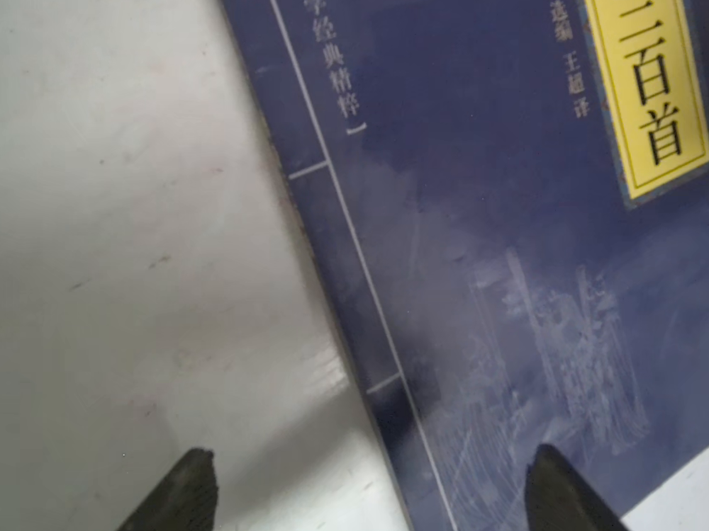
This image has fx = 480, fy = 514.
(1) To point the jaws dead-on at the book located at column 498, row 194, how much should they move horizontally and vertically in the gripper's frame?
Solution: Right 0.032 metres; up 0.033 metres.
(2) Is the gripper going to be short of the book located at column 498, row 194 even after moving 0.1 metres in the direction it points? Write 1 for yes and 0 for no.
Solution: 0
